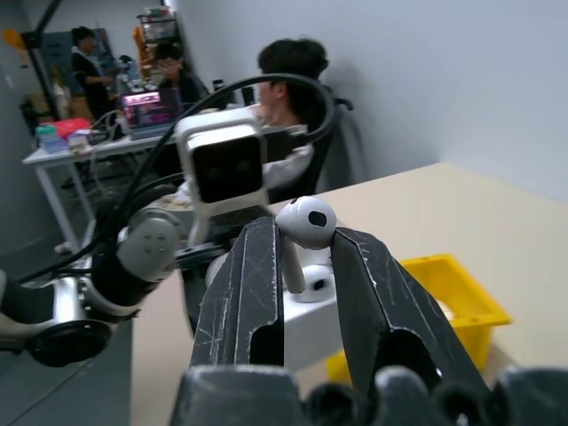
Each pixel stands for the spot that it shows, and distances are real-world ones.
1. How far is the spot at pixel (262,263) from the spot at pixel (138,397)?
39.4 cm
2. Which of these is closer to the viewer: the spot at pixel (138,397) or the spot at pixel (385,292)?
The spot at pixel (385,292)
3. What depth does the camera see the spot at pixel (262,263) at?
7.1 cm
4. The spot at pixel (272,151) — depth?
21.4 cm
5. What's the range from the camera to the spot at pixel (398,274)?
7.0 cm
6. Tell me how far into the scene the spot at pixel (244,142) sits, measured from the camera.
19.3 cm
